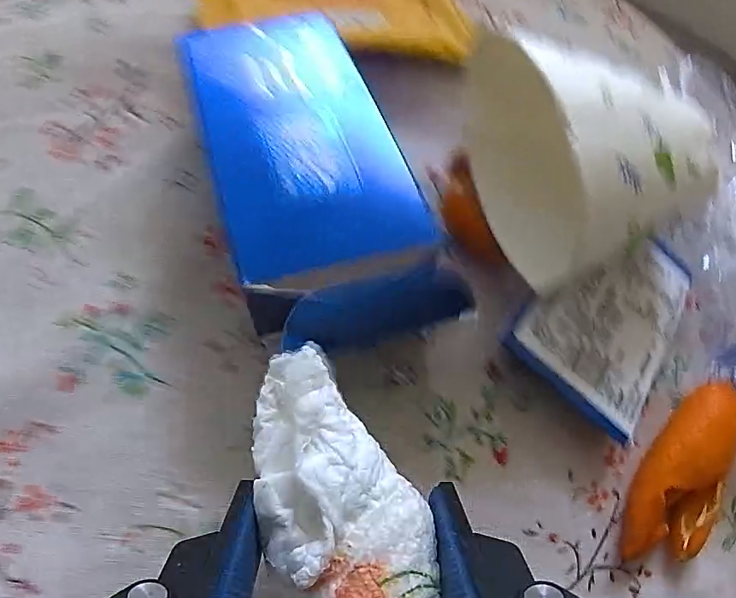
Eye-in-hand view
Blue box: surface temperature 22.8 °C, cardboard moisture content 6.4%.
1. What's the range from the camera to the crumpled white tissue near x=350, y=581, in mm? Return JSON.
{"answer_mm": 92}
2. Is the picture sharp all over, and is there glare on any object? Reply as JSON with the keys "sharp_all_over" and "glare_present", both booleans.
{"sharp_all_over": false, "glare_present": true}
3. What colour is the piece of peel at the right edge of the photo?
Orange
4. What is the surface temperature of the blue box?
The blue box has a surface temperature of 22.8 °C.
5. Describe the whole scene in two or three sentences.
A gripper holds a crumpled white tissue above a pale cloth with a floral pattern. Beyond it are an open blue box, a pale cup lying on its side and part of a yellow packet. Orange peel, a flat blue-edged item with a pale face and some clear plastic lie towards the right.
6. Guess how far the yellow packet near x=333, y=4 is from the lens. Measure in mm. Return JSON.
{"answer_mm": 213}
